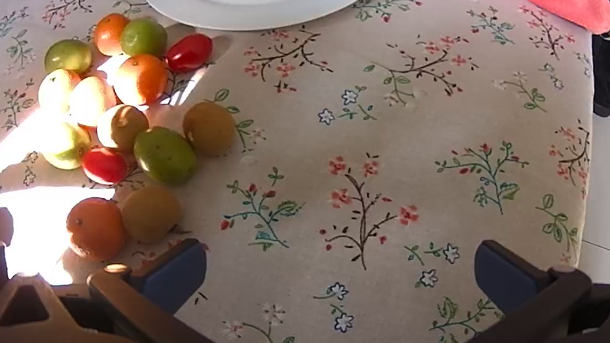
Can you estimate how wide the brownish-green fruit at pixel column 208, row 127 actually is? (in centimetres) Approximately 2.6 centimetres.
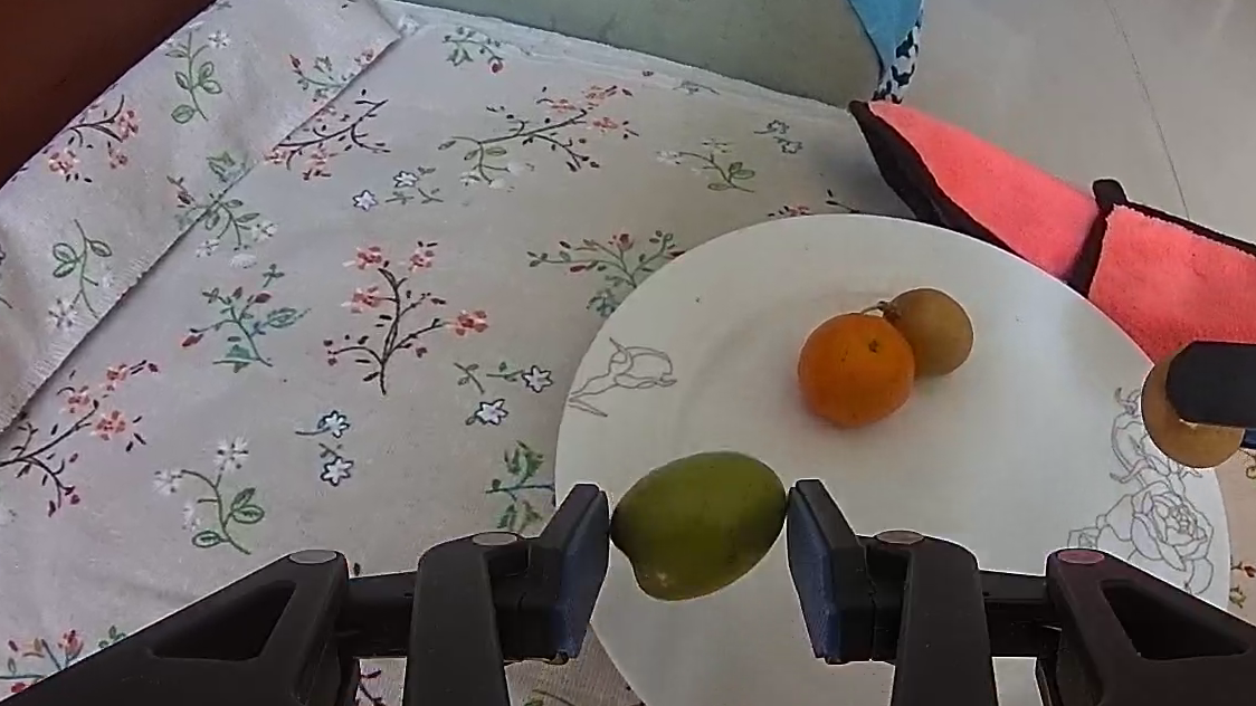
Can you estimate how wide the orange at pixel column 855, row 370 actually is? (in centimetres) Approximately 3.4 centimetres.
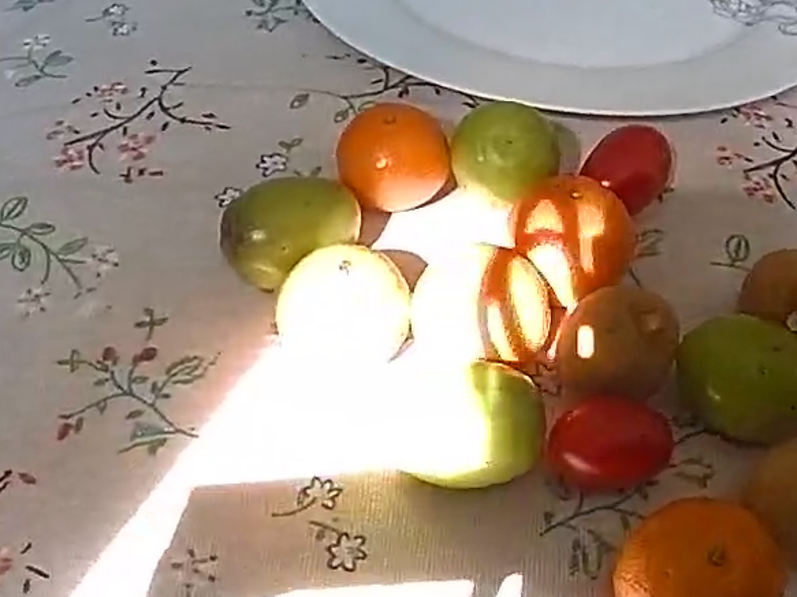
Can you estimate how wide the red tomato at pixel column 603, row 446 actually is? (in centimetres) Approximately 2.0 centimetres.
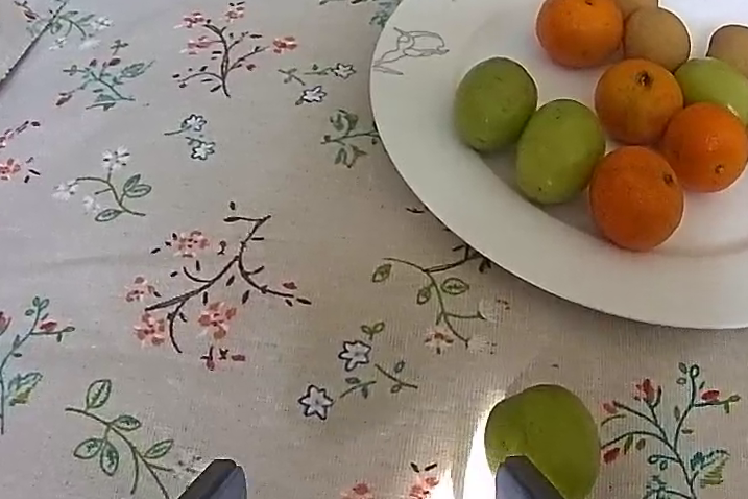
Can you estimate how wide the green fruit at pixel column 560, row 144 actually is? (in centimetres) Approximately 2.5 centimetres.
